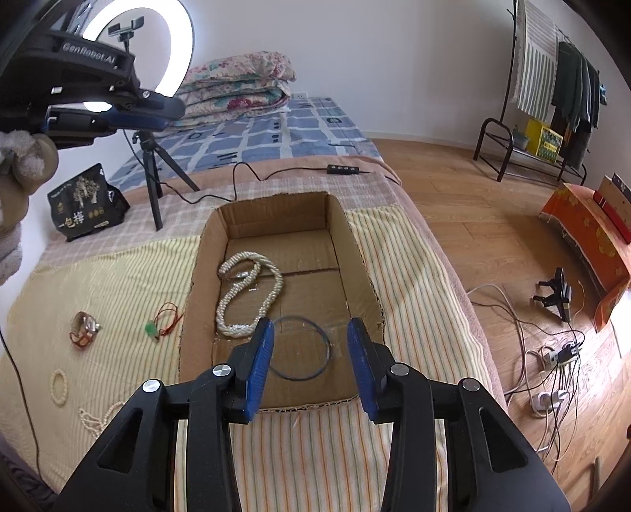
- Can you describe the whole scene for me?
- Two black gripper jaws reach towards a shallow cardboard box on a striped cloth, with a few necklaces and bracelets in and around it. Behind it are a folded floral blanket, a ring light and a small tripod. On the right, a wooden floor holds tangled cables and a clothes rack.
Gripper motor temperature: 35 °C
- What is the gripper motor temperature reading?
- The gripper motor temperature is 35 °C.
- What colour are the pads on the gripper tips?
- Blue
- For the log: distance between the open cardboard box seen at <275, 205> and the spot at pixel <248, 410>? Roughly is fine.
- Estimated: 11 inches.
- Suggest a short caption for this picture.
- Robot grippers over a bedside jewellery scene
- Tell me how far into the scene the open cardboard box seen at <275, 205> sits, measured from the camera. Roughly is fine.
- Its depth is about 13 inches.
